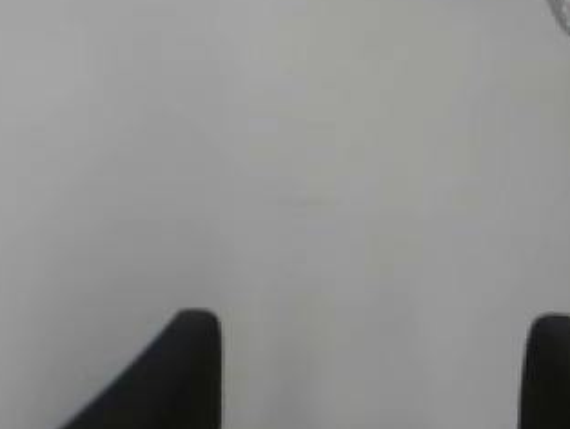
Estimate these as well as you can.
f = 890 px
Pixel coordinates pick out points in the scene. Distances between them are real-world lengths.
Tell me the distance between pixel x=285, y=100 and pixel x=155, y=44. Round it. 3 inches
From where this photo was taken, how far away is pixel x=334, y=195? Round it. 16 inches
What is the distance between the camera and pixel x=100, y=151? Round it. 17 inches
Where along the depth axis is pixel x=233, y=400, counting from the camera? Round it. 14 inches
